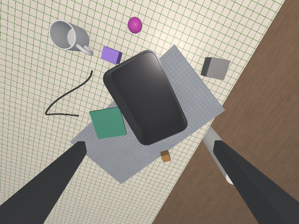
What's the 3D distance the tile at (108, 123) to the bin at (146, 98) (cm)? About 16.1 cm
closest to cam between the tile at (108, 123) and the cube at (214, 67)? The cube
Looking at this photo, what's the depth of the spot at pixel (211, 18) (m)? About 0.409 m
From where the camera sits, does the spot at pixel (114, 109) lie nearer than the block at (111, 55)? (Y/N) N
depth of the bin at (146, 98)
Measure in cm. About 48.9 cm
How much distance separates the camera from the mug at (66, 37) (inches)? About 17.0 in
